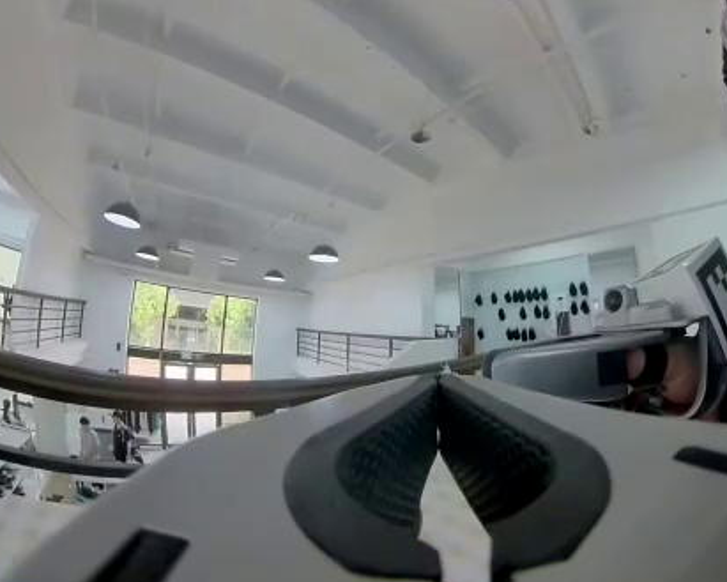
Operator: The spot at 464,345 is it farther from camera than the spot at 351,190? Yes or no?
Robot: No
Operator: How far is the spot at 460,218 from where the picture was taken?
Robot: Approx. 3.7 meters
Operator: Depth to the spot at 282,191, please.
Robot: Approx. 4.6 meters
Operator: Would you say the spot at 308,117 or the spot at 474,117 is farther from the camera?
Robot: The spot at 308,117
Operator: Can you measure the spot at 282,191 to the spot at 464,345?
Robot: Approx. 4.0 meters
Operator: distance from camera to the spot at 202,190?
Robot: Approx. 4.4 meters
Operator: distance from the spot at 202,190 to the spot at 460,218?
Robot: Approx. 4.4 meters
